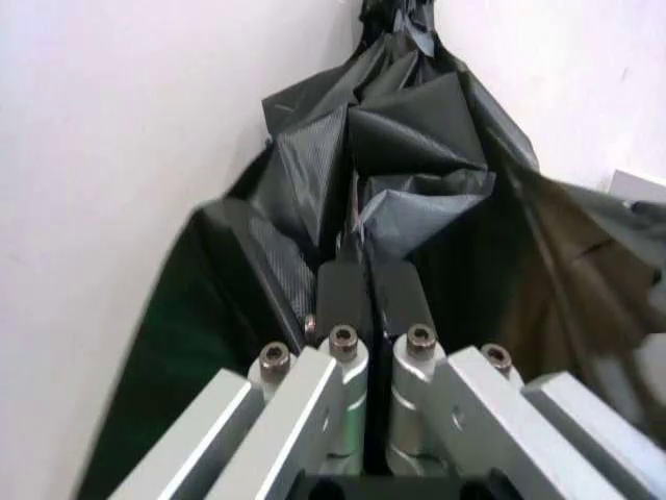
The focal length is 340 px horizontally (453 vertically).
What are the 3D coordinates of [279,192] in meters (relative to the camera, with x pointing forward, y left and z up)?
(0.148, 0.023, 0.020)

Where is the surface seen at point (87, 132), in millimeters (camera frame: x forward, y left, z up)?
(249, 183, 68)

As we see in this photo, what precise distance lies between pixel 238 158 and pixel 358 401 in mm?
252

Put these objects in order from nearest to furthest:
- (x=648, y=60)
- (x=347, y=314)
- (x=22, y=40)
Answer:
(x=347, y=314)
(x=22, y=40)
(x=648, y=60)

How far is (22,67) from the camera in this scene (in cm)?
22.2

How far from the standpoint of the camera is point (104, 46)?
0.24 metres

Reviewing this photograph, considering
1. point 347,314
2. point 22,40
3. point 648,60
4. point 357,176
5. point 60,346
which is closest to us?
point 347,314

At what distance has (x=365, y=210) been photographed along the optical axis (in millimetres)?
130

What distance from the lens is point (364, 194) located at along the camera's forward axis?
0.14m

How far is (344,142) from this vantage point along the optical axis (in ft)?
0.49

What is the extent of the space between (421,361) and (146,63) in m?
0.27

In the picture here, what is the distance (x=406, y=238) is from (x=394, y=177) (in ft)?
0.06

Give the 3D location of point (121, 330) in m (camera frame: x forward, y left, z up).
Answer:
(0.306, 0.193, -0.053)

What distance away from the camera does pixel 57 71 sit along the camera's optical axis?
9.10 inches

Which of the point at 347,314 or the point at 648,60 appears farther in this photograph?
the point at 648,60

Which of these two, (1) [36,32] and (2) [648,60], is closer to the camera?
(1) [36,32]

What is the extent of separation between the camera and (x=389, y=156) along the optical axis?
0.14m

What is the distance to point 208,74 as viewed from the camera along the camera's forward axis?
0.27m

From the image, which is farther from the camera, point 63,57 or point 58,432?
point 58,432

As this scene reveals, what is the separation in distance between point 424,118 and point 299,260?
0.228ft

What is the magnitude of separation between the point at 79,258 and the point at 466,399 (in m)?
0.31

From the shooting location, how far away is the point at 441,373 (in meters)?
0.08

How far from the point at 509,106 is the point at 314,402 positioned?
0.47 meters
